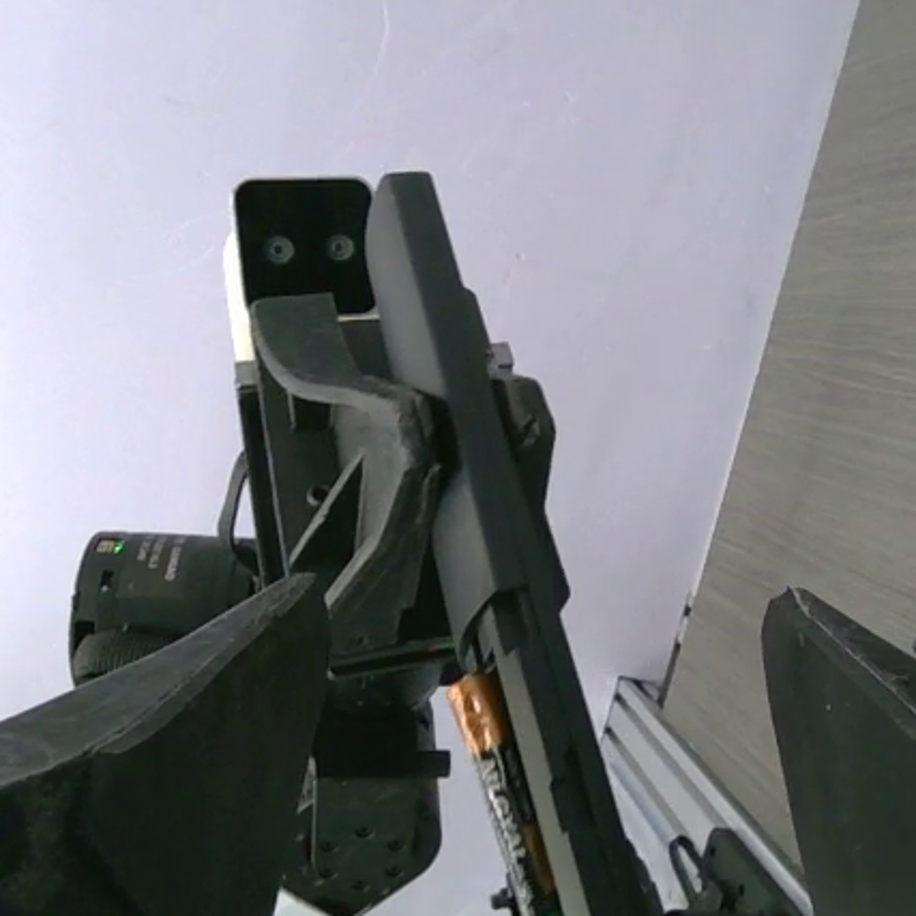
| remaining end effector advance to the remote located at <453, 447> | 2.6 cm |
| the orange-and-black battery located at <507, 784> separation from fingertips | 2.8 cm |
| the remote located at <453, 447> L/R of the jaws | left |
